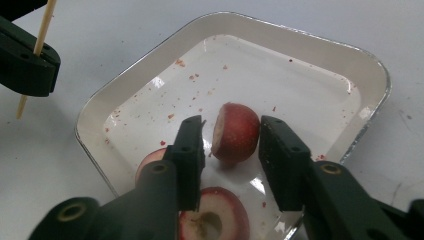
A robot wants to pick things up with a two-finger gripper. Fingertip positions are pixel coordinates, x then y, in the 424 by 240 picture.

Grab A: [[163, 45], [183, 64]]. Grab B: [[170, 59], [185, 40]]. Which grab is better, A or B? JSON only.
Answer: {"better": "A", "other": "too_narrow"}

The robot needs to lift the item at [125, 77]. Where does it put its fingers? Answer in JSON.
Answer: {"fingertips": [[137, 58], [175, 79]]}

